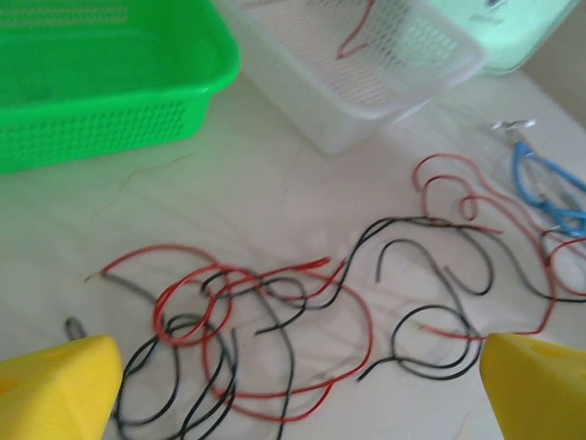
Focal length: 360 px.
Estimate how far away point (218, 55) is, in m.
0.35
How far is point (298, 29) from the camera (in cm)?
55.1
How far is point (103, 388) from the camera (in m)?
0.09
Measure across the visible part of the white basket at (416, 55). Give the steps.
Real size ≈ 25.4 cm
Edge pixels: (250, 76), (470, 76)
Apparent size = 470 - 250 = 220 px
